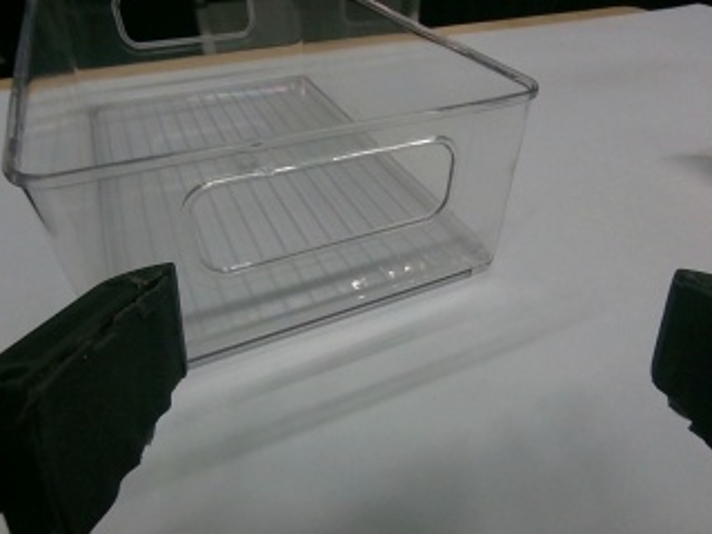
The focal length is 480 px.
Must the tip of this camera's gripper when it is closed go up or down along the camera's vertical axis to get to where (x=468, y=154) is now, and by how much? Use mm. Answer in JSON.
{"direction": "up", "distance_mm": 44}

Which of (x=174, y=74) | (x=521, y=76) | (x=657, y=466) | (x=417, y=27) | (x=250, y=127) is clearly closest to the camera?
(x=657, y=466)

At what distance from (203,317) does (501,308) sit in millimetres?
111

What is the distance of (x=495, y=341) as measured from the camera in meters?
0.175

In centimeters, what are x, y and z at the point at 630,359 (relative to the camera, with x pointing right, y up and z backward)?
(9.8, -3.3, -16.8)

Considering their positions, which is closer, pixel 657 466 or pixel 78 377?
pixel 78 377

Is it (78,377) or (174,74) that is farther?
(174,74)

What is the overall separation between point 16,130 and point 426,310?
0.140 meters

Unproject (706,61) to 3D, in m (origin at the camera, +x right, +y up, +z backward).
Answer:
(0.314, 0.185, -0.417)

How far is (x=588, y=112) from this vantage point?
1.076 feet

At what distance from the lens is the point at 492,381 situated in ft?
0.530

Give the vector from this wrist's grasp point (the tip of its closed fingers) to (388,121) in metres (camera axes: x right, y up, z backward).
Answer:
(-0.005, 0.048, -0.024)

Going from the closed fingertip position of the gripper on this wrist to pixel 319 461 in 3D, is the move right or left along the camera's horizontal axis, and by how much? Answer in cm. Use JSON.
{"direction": "left", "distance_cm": 2.5}

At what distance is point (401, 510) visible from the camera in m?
0.131

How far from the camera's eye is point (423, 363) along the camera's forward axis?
6.60 inches

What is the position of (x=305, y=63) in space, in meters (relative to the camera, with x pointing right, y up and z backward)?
(-0.038, 0.158, -0.373)

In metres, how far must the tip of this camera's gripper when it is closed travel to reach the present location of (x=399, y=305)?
0.077

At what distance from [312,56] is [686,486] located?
336mm

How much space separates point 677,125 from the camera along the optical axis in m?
0.316

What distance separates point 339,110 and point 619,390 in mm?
244

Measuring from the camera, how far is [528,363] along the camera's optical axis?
0.167 meters

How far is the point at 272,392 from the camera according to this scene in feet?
0.522

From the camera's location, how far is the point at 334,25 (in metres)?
0.307

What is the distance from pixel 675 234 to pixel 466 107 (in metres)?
0.146

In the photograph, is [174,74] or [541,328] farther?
[174,74]

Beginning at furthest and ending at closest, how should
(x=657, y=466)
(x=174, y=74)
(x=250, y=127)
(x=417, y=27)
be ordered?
(x=174, y=74) → (x=250, y=127) → (x=417, y=27) → (x=657, y=466)

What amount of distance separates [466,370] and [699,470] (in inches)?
2.89
